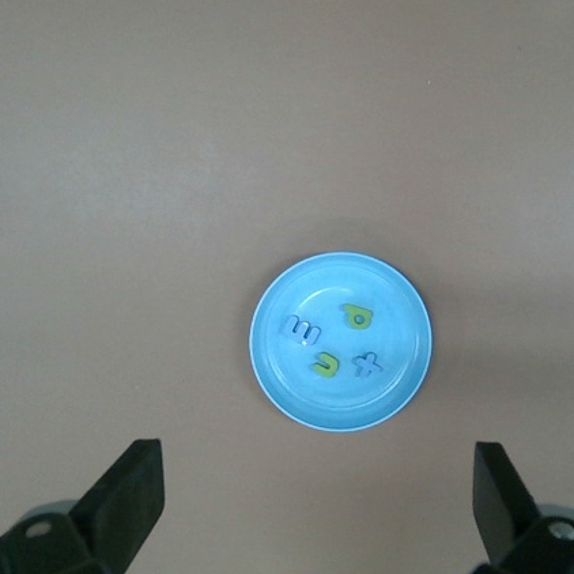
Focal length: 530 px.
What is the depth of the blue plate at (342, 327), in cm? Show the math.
Physical size ≈ 20.1 cm
Opposite edges: (249, 342), (431, 342)
Size in pixels = 431 − 249 = 182 px
Depth = focal length × physical size / size in pixels = 530 × 20.1 / 182 = 58.5 cm
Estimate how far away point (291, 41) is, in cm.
57.9
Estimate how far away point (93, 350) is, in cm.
59.1
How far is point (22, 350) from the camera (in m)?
0.587
